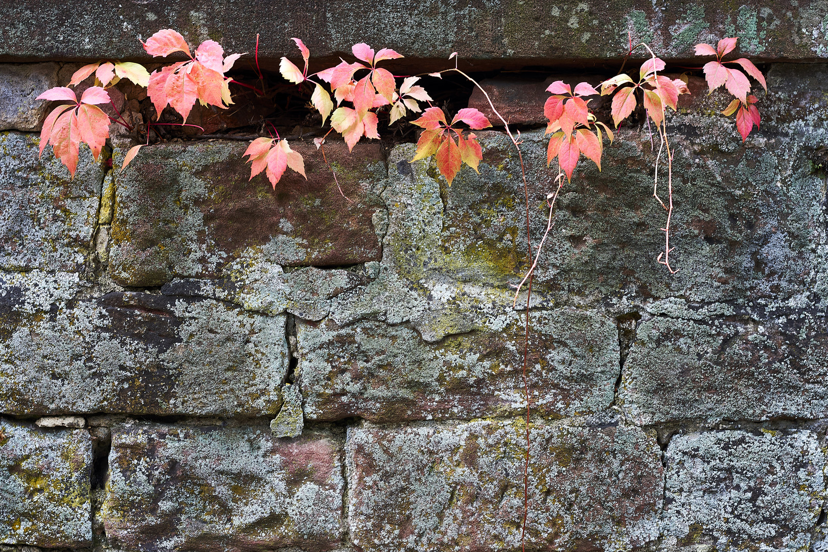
Query: Which would measure longer end to end, the reddish brown stone at pixel column 239, row 211 or the red autumn leaf at pixel column 448, row 158?
Result: The reddish brown stone is the bigger object.
Query: Can you estimate how long the weathered stone block at pixel column 458, row 367 is (inches)? A rough figure will do.
Result: About 21 inches.
Query: In this image, is the red autumn leaf at pixel column 448, row 158 narrower than 2.3 inches?
Result: yes
